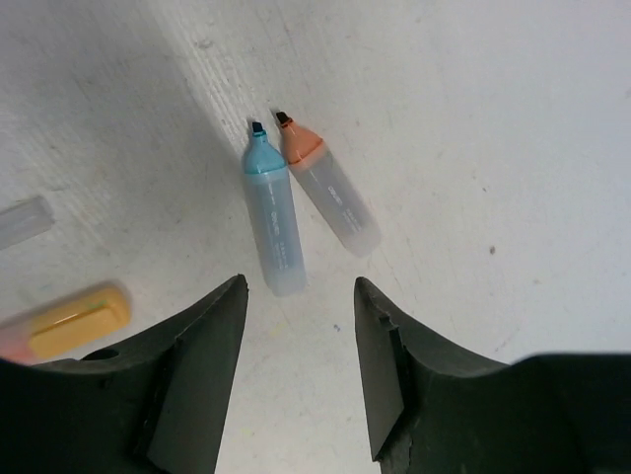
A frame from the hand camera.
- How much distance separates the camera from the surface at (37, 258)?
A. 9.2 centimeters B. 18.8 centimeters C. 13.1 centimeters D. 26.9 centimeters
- B
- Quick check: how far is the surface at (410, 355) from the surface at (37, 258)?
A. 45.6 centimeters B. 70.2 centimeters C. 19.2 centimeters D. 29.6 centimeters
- C
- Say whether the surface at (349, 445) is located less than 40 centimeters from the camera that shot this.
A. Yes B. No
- A
